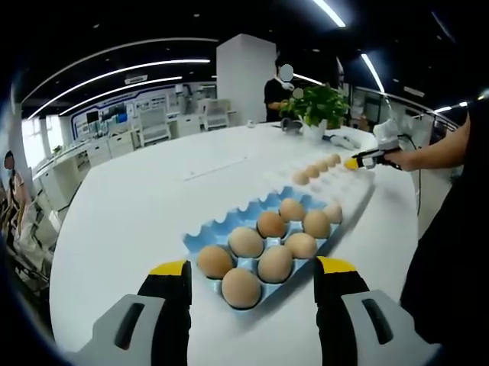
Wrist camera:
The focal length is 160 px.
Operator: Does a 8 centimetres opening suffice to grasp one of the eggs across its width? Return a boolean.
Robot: true
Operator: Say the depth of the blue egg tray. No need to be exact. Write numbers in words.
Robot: twenty-six centimetres
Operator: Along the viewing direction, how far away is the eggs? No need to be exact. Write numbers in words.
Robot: nineteen centimetres
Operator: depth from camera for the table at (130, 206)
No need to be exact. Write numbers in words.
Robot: thirty-three centimetres
